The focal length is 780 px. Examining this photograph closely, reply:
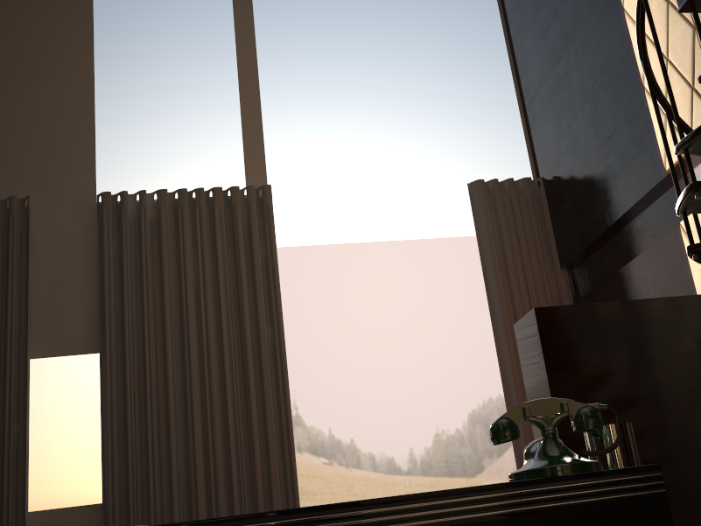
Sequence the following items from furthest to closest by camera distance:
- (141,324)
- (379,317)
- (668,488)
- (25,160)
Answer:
(379,317) > (25,160) > (141,324) > (668,488)

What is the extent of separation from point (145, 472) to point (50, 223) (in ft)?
6.70

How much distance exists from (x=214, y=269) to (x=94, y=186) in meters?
1.17

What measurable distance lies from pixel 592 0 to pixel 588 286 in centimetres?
211

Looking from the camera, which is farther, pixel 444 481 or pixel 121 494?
pixel 444 481

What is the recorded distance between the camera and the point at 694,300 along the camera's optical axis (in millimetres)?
3816

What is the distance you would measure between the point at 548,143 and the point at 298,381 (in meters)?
2.86

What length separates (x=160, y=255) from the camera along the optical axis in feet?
19.4

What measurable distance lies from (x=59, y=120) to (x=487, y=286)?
367cm

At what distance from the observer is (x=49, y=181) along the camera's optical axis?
6.13 metres

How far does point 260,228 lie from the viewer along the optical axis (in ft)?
20.2

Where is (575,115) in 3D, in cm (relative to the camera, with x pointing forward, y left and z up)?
(589, -172, 113)

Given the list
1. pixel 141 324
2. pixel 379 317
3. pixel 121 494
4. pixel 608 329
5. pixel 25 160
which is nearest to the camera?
pixel 608 329

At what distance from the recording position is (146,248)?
233 inches

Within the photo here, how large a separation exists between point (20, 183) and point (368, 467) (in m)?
3.52

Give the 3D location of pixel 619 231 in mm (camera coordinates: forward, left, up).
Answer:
(5460, -1911, 224)

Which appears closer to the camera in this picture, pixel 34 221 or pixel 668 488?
pixel 668 488

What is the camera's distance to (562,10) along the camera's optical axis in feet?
19.8

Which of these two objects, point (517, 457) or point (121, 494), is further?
point (517, 457)

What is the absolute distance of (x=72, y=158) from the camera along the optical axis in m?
6.22

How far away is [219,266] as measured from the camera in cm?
595

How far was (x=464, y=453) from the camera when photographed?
6.40 meters

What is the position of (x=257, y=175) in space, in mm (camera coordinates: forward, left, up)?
(6358, 750, 708)
